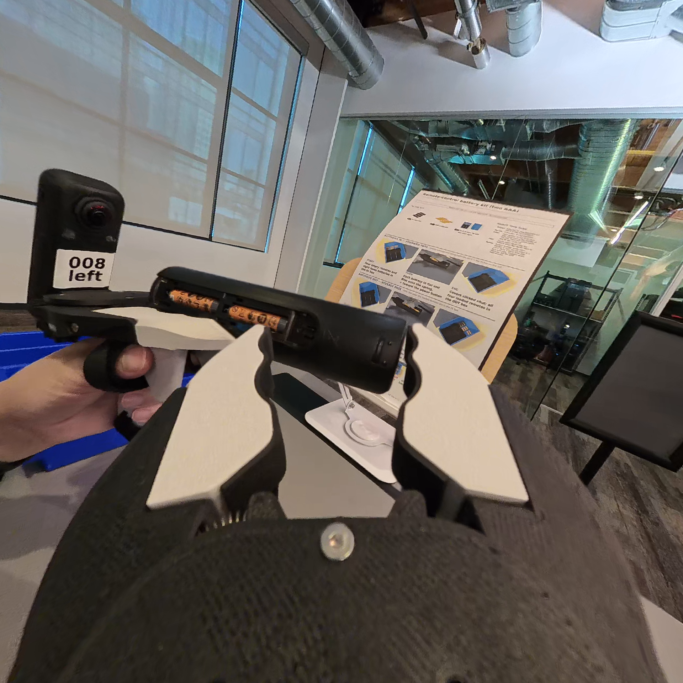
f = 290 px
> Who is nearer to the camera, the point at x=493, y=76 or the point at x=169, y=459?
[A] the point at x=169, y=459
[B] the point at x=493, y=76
[A] the point at x=169, y=459
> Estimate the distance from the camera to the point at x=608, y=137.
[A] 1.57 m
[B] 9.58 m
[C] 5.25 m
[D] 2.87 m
[D] 2.87 m
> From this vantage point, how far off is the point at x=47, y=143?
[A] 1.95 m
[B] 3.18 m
[A] 1.95 m
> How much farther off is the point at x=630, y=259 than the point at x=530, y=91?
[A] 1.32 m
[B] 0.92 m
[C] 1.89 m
[C] 1.89 m
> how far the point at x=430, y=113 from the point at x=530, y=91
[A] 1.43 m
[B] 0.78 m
[B] 0.78 m
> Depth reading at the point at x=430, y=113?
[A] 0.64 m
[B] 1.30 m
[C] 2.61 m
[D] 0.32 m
[C] 2.61 m
